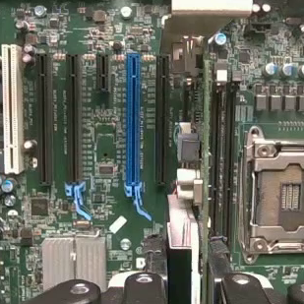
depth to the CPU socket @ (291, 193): 0.282 meters
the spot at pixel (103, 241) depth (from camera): 0.280 meters
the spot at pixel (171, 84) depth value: 0.270 meters
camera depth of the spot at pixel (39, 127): 0.269 meters
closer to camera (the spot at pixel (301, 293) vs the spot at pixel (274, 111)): the spot at pixel (301, 293)
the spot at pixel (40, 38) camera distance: 0.264 meters
